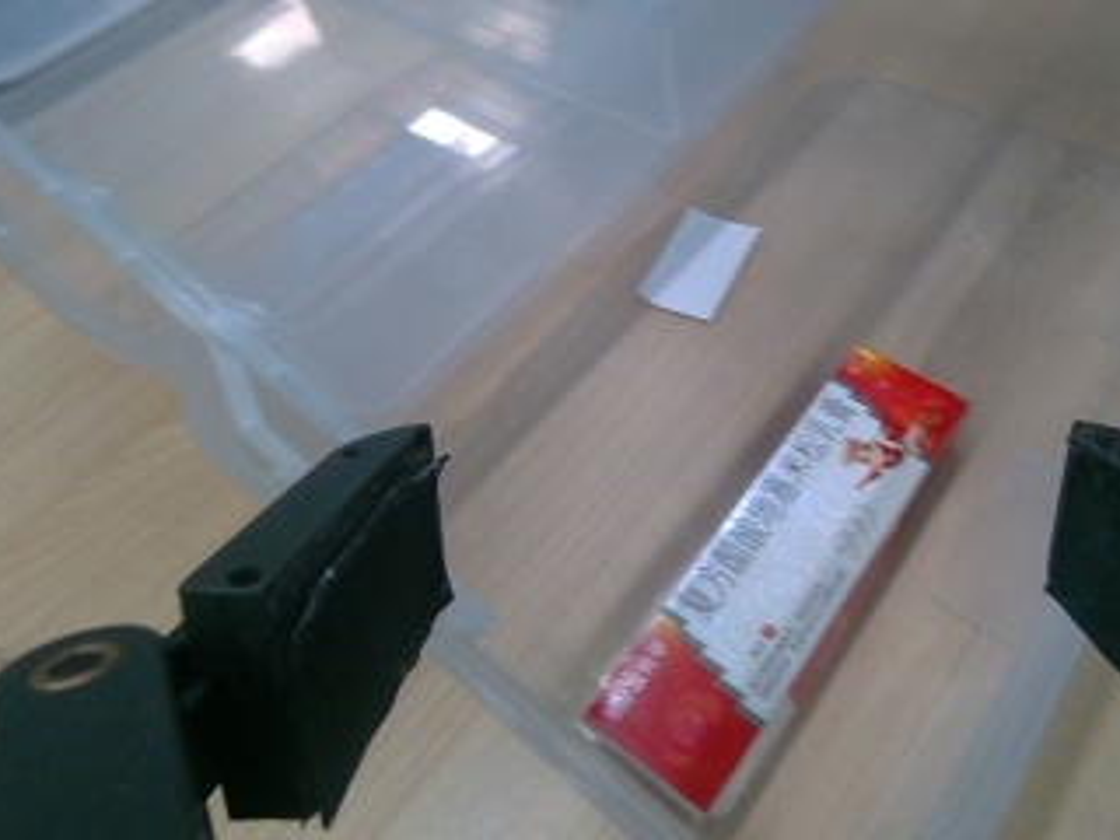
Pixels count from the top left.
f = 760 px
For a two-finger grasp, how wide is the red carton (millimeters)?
roughly 40 millimeters
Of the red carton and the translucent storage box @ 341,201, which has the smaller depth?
the red carton
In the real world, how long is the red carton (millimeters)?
roughly 136 millimeters
